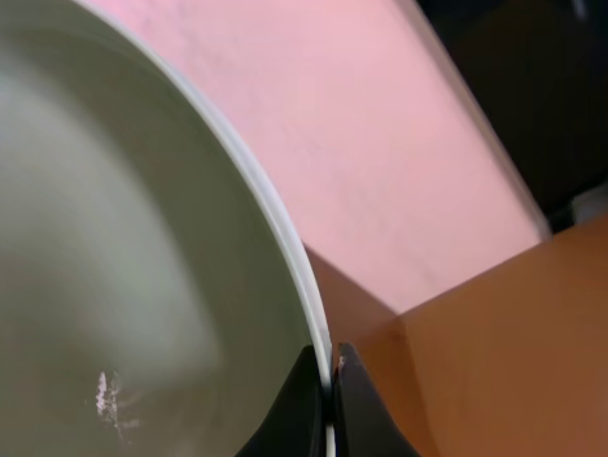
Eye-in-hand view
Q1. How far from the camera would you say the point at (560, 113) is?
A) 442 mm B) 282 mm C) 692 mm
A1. C

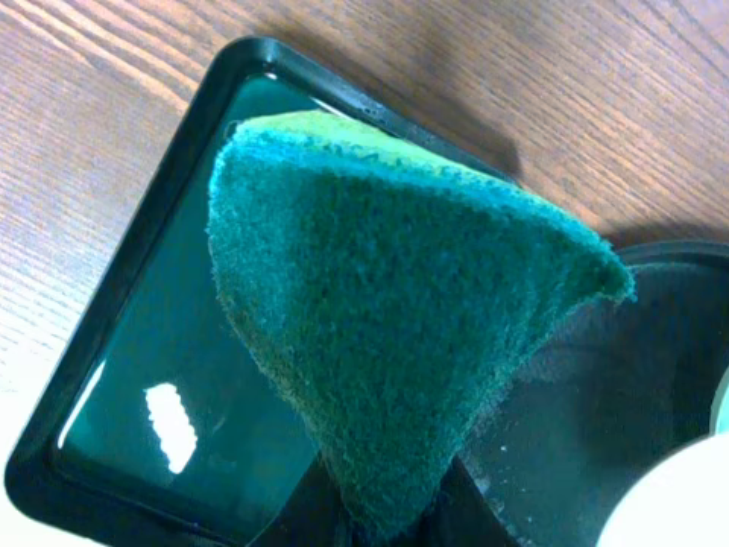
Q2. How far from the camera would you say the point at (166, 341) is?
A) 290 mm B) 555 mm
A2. A

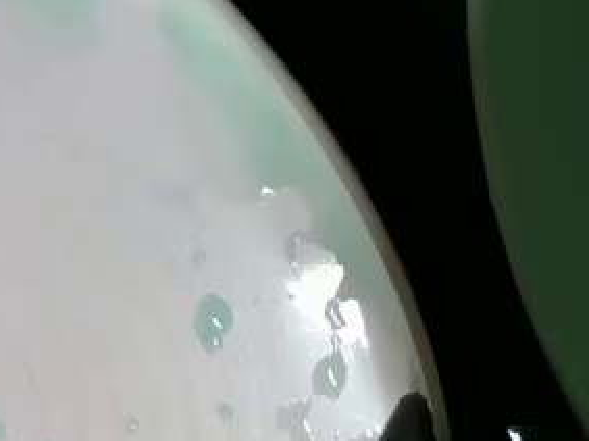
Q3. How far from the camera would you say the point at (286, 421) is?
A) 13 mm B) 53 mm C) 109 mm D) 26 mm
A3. C

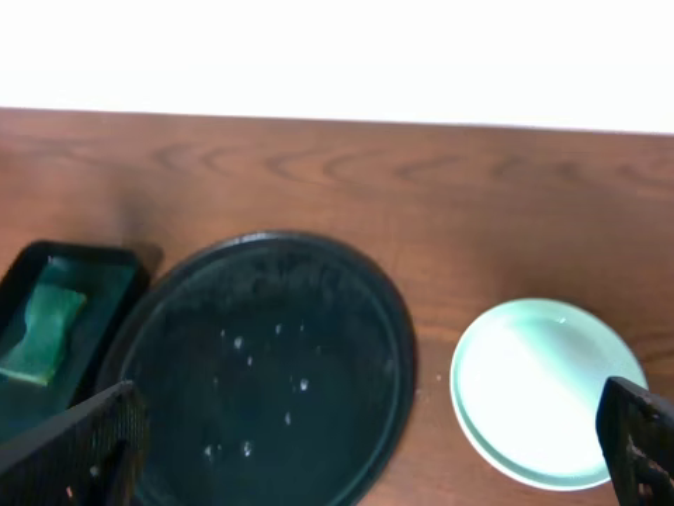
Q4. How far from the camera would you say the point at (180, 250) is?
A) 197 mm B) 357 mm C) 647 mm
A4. C

